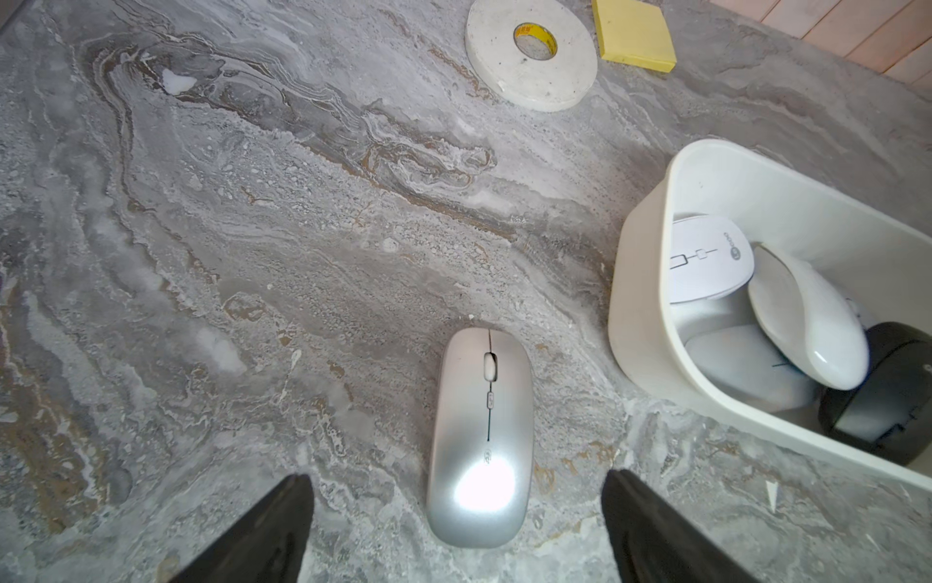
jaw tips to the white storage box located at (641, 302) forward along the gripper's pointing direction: 0.105 metres
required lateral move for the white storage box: Right
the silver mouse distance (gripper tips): 0.077 metres
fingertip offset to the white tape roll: 0.030 metres to the right; 0.130 metres up; 0.262 metres forward
